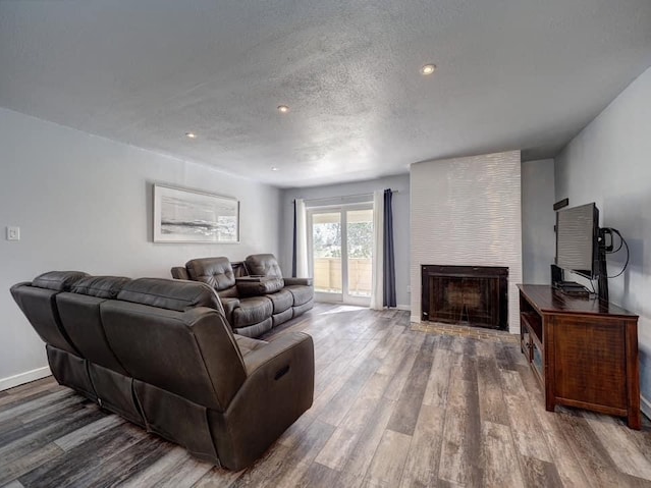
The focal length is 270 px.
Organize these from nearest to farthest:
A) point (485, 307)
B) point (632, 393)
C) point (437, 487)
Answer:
point (437, 487), point (632, 393), point (485, 307)

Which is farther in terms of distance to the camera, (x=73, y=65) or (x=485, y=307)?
(x=485, y=307)

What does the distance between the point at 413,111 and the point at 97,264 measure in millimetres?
3547

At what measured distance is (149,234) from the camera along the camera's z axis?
11.2 feet

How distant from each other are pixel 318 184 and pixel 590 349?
449 centimetres

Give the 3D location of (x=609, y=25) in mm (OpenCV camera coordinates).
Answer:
(1527, -1172, 1460)

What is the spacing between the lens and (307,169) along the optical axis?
4253 mm

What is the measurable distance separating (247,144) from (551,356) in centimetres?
340

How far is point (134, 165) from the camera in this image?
3262 millimetres

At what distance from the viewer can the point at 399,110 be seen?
2397 mm

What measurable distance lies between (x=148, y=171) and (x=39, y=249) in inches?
54.2

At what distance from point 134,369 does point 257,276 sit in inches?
118

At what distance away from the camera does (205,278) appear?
361 cm

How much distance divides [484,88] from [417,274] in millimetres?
2574

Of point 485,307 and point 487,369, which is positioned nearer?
point 487,369

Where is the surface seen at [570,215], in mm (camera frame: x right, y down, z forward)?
(2171, -254, 2413)

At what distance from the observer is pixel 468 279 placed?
12.2ft

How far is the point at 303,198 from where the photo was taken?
18.6 feet

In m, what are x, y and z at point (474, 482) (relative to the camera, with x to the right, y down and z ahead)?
(0.72, 1.16, 1.32)

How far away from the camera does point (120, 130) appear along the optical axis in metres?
2.77

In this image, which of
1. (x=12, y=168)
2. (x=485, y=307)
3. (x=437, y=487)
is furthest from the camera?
(x=485, y=307)

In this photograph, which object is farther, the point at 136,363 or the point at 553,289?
the point at 553,289

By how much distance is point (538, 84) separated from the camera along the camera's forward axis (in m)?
2.00
